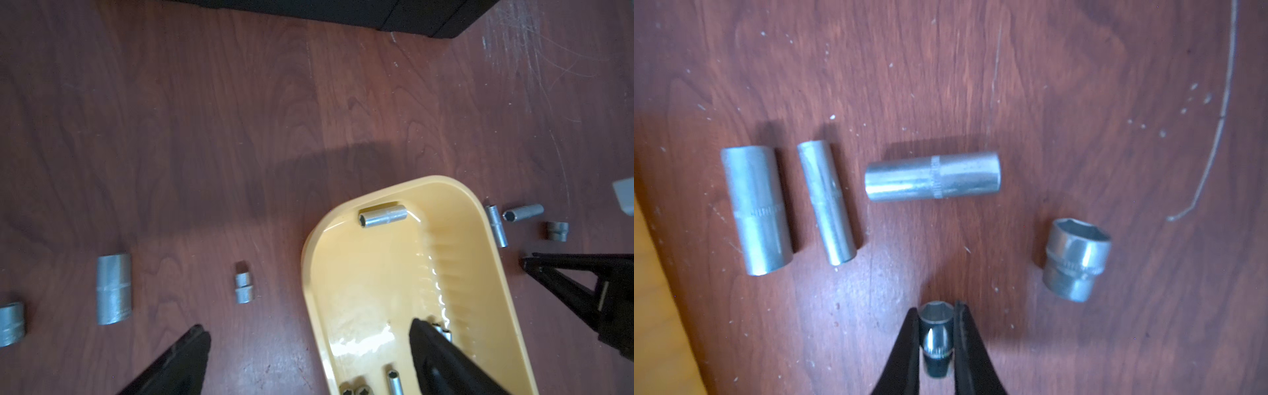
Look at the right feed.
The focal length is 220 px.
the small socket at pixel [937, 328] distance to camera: 0.083 m
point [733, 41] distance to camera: 0.090 m
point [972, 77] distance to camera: 0.082 m
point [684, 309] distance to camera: 0.115 m
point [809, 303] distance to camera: 0.106 m
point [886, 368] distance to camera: 0.064 m
